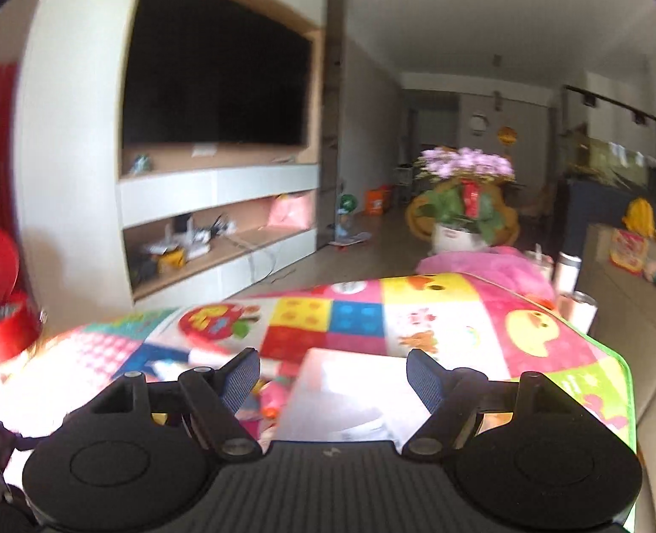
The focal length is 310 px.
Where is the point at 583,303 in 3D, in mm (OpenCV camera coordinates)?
(658, 89, 614)

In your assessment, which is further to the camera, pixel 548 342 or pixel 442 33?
pixel 442 33

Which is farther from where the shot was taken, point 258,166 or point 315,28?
point 315,28

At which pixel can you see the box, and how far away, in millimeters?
[340, 400], 327 millimeters

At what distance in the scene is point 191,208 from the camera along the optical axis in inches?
57.51

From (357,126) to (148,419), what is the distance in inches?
160.13

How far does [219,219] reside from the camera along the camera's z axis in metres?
2.030

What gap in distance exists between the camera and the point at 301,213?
2.433m

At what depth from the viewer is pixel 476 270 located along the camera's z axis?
764 mm

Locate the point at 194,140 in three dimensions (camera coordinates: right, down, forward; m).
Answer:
(-0.705, -0.666, 1.472)

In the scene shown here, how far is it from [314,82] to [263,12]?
76.8 centimetres

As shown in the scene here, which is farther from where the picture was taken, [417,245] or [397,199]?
[397,199]

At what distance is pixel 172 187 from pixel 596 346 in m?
1.611

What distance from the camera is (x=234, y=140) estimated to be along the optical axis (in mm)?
1748

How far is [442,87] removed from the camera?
4.745m

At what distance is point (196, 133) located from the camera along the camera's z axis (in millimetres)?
1474

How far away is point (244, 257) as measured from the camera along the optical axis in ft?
6.060

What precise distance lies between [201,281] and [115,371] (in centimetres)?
125.0
